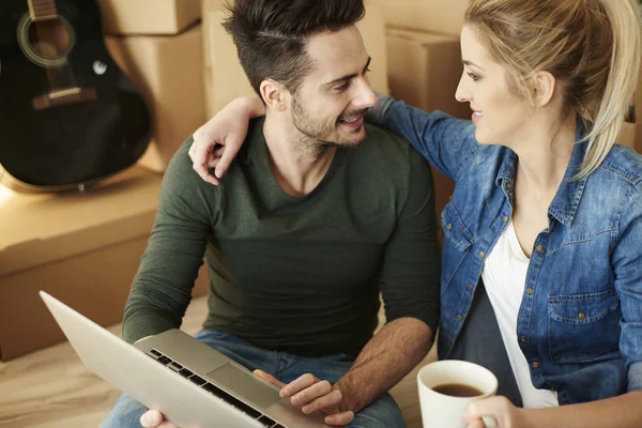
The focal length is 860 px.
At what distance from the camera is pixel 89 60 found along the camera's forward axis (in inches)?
91.7

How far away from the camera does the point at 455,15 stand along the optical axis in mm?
2342

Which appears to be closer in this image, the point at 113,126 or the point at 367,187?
the point at 367,187

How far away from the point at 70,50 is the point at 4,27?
0.18 m

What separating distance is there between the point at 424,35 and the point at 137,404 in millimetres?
1334

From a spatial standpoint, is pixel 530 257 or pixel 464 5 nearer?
pixel 530 257

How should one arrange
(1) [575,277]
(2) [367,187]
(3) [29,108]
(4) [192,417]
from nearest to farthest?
(4) [192,417], (1) [575,277], (2) [367,187], (3) [29,108]

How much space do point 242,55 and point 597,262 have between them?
707 mm

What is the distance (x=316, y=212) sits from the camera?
1542mm

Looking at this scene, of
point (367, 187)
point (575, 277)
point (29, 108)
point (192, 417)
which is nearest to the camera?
point (192, 417)

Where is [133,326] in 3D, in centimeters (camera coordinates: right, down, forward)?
(-31, 19, 142)

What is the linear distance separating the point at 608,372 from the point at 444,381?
16.5 inches

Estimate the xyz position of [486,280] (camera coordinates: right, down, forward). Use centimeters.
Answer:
(27, 11, 144)

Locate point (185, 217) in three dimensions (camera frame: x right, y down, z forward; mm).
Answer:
(-238, 7, 1522)

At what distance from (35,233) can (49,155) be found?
0.78 ft

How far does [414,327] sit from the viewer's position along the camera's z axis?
59.3 inches

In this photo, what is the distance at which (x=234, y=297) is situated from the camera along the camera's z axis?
1.64 metres

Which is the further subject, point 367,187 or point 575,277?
point 367,187

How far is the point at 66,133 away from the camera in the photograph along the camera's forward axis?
2.29 m

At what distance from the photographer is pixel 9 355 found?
2.20 metres

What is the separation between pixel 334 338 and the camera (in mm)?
1639

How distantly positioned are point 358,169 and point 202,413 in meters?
0.63

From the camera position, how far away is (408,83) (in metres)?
2.25
